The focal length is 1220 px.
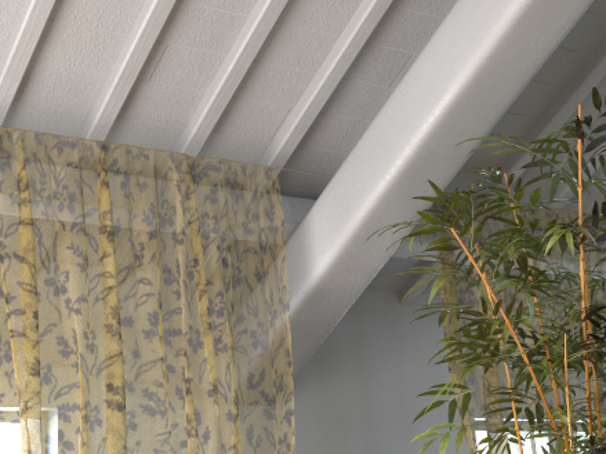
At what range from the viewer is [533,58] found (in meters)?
4.61

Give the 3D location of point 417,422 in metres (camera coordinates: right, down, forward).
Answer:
(0.62, 1.05, 6.53)

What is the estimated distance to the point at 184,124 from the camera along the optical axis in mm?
5189

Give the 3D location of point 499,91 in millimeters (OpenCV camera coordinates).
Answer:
(748, -514, 4698)

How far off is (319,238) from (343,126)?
21.1 inches

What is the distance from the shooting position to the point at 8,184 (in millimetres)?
10884

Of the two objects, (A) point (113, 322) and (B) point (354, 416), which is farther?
(A) point (113, 322)

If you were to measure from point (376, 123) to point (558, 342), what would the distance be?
125 centimetres

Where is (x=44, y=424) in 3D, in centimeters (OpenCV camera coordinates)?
(-230, 176, 1087)

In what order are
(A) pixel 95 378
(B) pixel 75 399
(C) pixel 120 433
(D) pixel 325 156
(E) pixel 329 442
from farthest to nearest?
(C) pixel 120 433 > (B) pixel 75 399 > (A) pixel 95 378 > (E) pixel 329 442 > (D) pixel 325 156

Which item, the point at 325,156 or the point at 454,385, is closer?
the point at 454,385

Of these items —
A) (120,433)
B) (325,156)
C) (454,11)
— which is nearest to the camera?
(454,11)

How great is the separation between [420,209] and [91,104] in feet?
4.63

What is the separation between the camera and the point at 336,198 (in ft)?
17.2

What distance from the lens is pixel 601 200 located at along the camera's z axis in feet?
21.5

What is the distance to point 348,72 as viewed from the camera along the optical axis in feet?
17.2

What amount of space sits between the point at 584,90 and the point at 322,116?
1257 mm

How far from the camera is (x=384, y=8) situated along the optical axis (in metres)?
4.92

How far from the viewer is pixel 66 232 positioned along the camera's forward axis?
1120 centimetres

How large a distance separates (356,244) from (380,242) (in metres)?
0.11

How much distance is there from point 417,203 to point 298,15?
2.98ft

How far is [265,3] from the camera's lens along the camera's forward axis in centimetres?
473
